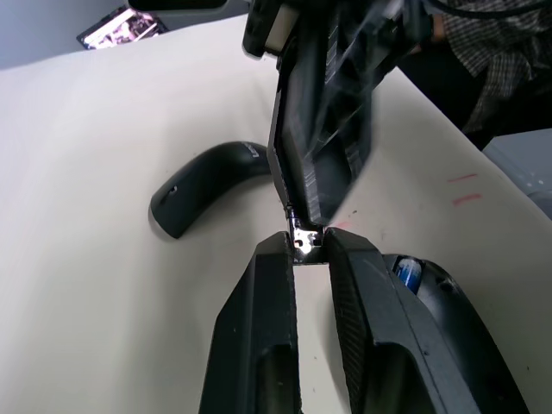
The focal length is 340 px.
[request] Depth estimate for the point at (122, 288), please. In centimeters, please. No need to be exact.
[reply] 24 cm
[request] So how far away from us is the receiver located at (303, 240) in this picture? In centimeters, please. No need to be exact.
[reply] 10 cm
[request] So how far away from us is the point at (534, 40) in this picture? In centimeters, please. No need to be exact.
[reply] 70 cm
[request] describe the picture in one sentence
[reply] a close-up of black gripper fingers holding a small metal-ended piece over a white table, with a curved black cover on the left, a black device with something blue inside on the right, and checked fabric in the top right corner.
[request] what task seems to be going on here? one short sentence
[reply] a robot gripper seems to be handling a small usb receiver near an opened computer mouse.
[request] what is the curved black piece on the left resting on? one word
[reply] table
